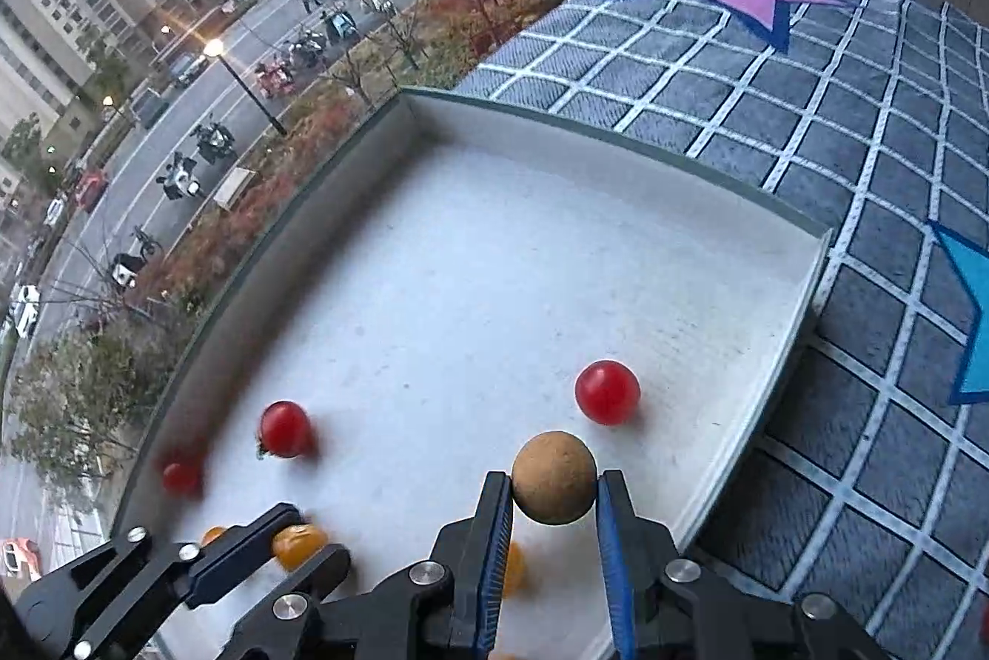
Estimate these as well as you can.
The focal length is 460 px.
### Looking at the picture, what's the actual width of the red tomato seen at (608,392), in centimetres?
2.1cm

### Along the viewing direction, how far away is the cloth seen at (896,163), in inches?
About 6.4in from the camera.

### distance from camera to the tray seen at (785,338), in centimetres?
About 11.7cm from the camera.

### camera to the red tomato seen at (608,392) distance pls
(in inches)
5.4in, roughly.

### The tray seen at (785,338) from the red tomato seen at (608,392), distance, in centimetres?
Somewhere around 5.6cm.

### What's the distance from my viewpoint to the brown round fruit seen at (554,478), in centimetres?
It's about 11.3cm away.

